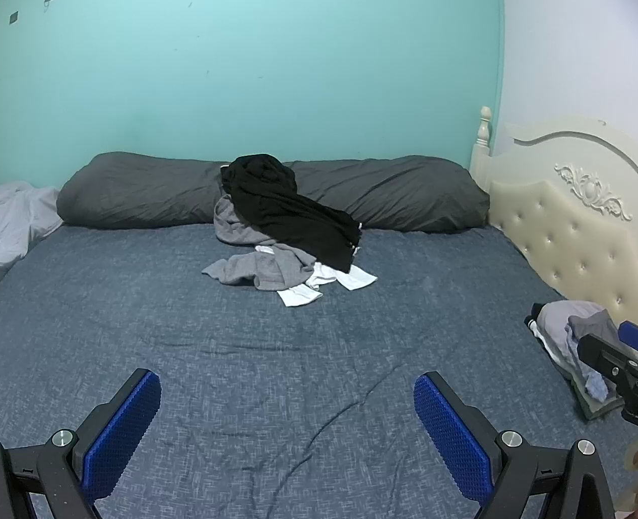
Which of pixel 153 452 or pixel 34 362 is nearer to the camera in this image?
pixel 153 452

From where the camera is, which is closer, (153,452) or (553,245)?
(153,452)

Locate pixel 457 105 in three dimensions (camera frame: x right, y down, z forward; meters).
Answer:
(0.693, -0.757, 1.292)

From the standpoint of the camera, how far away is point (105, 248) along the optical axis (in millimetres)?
891

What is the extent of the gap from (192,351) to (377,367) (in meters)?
0.391

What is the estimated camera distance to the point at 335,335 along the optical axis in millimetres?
703

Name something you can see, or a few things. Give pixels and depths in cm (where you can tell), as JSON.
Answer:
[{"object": "long dark grey pillow", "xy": [144, 192], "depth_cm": 99.8}, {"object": "cream tufted headboard", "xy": [577, 243]}, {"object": "black garment", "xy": [290, 213], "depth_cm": 102.0}, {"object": "blue patterned sheet", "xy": [236, 363], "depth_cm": 58.5}]

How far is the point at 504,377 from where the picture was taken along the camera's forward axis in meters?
0.613

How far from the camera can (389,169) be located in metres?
1.246

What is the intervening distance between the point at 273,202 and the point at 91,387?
2.511 feet

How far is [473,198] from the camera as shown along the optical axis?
1205 millimetres

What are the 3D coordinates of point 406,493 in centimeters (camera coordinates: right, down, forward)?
(15.3, 36.6, 38.3)

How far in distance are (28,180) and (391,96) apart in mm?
1892

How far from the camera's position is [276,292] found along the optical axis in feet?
2.660

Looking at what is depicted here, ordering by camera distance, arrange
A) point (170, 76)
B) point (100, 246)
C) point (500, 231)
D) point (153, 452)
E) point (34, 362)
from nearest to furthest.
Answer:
point (153, 452)
point (34, 362)
point (100, 246)
point (170, 76)
point (500, 231)

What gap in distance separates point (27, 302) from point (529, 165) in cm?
183.7

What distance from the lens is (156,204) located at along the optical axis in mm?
997

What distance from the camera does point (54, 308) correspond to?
1.982 feet
